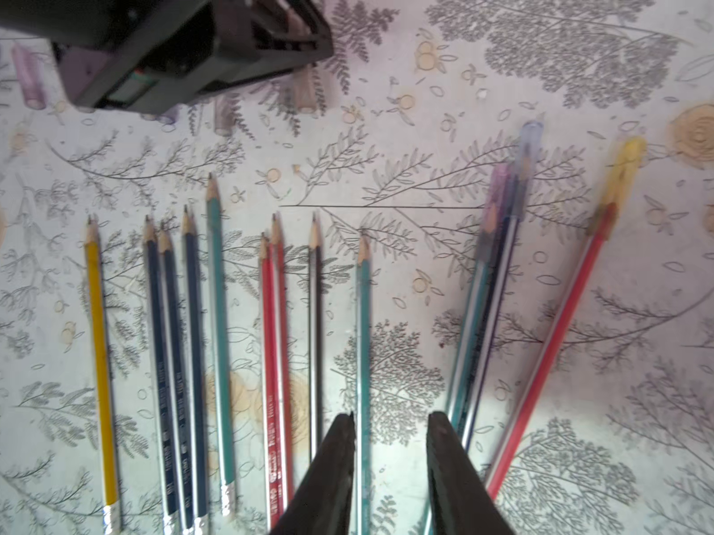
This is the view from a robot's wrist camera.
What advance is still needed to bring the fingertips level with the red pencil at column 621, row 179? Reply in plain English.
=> Counting only the direction the gripper points, the red pencil at column 621, row 179 is ahead of the jaw tips by 0.086 m.
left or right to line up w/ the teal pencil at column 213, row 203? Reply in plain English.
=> Relative to the gripper, the teal pencil at column 213, row 203 is on the left.
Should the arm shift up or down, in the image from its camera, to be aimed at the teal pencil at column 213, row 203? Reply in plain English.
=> In my own camera frame, to point at the teal pencil at column 213, row 203 I have to go up.
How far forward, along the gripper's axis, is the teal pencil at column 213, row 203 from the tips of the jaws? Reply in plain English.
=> Depth-wise, along the approach, the teal pencil at column 213, row 203 lies in front of the fingers by 0.114 m.
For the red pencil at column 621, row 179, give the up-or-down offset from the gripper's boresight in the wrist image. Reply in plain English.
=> For the arm to point straight at the red pencil at column 621, row 179, its up/down shift in the gripper's own frame is 0.057 m up.
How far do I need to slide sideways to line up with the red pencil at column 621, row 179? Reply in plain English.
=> The arm's lateral step to align the jaws with the red pencil at column 621, row 179 is 0.112 m right.
